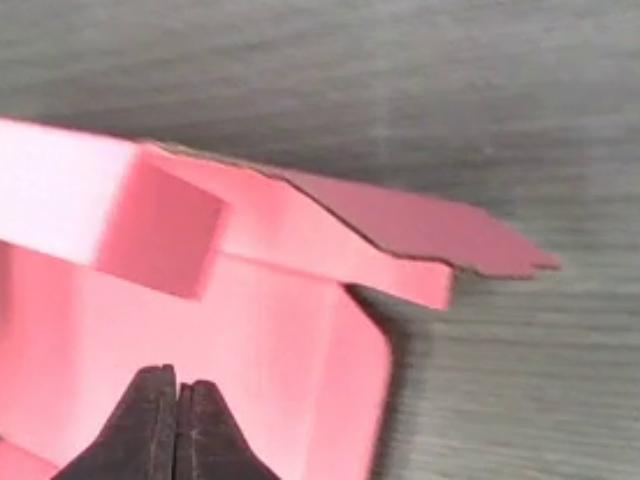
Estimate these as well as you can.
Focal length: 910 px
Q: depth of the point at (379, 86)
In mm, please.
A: Estimated at 227 millimetres.
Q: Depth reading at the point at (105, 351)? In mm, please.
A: Somewhere near 270 millimetres.
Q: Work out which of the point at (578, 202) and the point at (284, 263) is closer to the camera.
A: the point at (578, 202)
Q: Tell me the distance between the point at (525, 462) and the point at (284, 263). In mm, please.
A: I'd say 77 millimetres.
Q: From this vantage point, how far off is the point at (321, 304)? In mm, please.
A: Maybe 232 millimetres.
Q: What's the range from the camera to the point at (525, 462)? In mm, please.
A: Its depth is about 205 millimetres.
